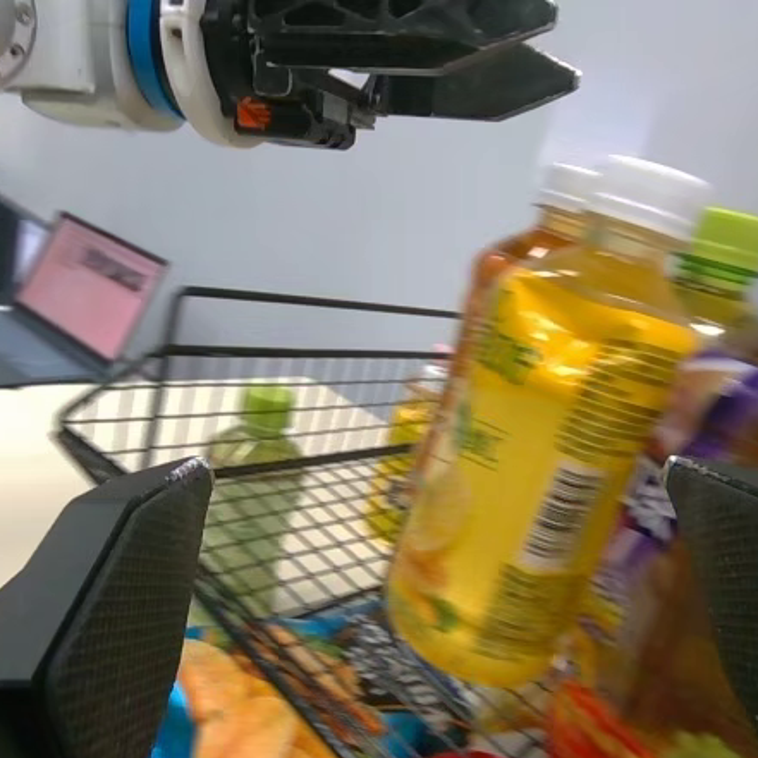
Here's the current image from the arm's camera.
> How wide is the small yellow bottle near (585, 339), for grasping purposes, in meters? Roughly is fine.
0.05m
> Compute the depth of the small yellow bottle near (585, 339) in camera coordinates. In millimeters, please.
171mm
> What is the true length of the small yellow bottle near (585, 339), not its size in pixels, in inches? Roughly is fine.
6in
